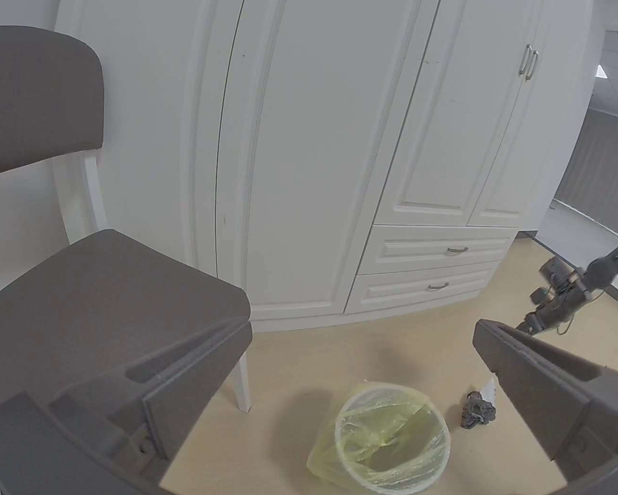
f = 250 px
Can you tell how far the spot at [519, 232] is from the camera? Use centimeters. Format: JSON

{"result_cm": 187.1}

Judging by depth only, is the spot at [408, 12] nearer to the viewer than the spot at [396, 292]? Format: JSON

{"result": true}

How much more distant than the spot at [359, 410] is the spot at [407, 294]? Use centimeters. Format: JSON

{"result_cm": 45.9}

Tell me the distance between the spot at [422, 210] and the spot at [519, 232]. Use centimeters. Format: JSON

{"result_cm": 208.3}

